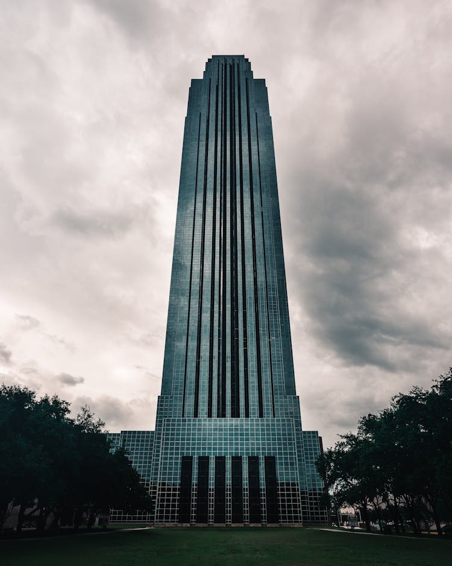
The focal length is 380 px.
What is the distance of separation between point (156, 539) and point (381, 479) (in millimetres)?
34065

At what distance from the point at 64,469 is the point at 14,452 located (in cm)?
1619

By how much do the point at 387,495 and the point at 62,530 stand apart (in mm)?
61116

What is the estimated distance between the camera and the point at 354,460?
258 feet

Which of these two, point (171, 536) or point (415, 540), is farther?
point (171, 536)

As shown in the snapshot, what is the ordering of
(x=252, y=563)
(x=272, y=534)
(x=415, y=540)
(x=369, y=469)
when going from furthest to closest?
(x=272, y=534) → (x=369, y=469) → (x=415, y=540) → (x=252, y=563)

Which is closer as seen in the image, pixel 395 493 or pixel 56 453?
pixel 56 453

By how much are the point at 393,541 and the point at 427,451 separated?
1224cm

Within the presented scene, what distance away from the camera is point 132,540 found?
164 ft

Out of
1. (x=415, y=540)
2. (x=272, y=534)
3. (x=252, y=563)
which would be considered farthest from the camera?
(x=272, y=534)

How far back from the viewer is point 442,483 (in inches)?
1730

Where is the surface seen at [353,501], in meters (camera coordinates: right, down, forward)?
(26.25, 44.87, 78.94)

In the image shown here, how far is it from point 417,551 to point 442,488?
483 inches

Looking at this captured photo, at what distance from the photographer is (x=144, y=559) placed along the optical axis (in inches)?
1236

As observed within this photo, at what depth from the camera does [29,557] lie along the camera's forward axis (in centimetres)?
3075

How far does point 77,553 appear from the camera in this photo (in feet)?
113

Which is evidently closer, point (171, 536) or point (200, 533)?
point (171, 536)

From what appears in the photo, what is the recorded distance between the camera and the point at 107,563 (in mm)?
28594

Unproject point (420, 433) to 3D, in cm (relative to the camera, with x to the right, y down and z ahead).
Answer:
(2591, 2004, 5109)

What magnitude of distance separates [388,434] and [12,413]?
5163 centimetres

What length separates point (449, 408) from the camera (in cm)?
4888

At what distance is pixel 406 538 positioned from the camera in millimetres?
54500

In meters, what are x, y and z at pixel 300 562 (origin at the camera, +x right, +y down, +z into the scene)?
(5.81, 21.77, 29.94)
